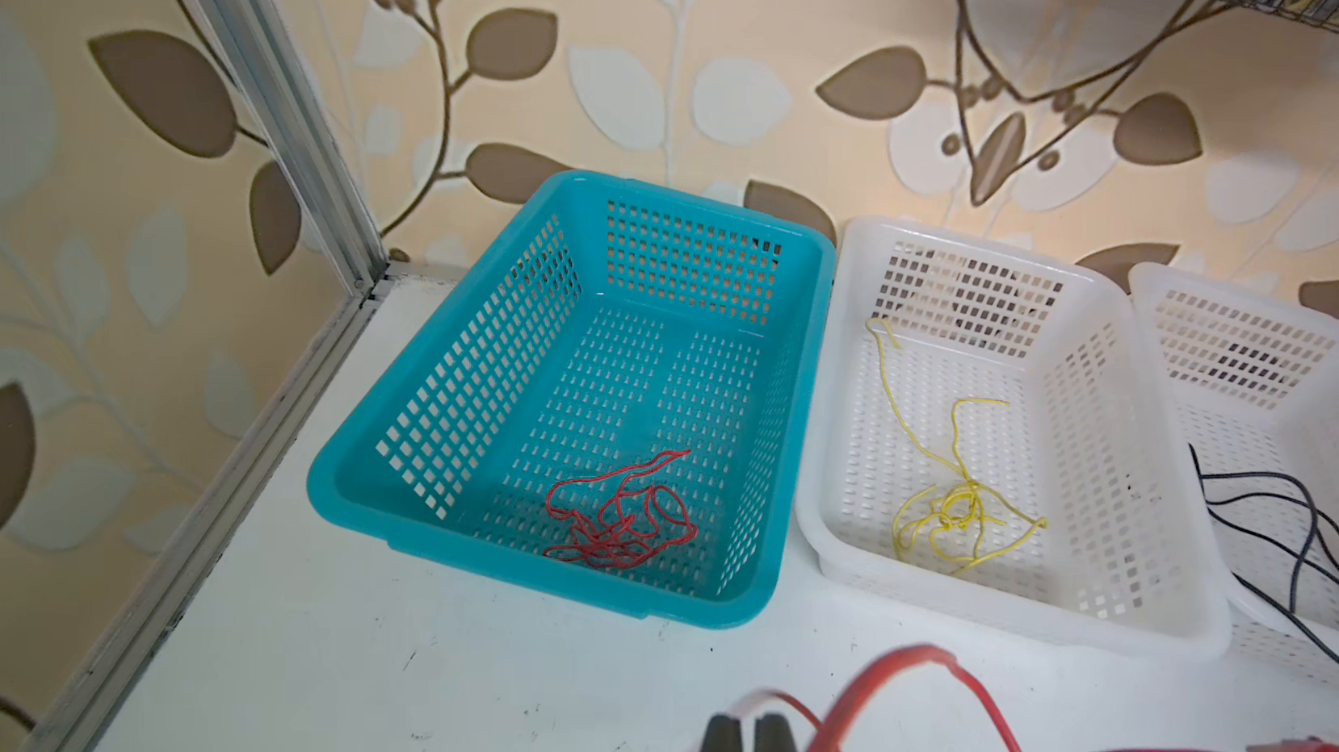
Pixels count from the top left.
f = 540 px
Operator: In the camera view, which way is the white plastic basket at (1017, 327) from the teal basket at (623, 337): left or right?
Robot: right
Operator: Is the teal basket at (623, 337) skinnier than 10 cm? Answer yes or no.
Robot: no
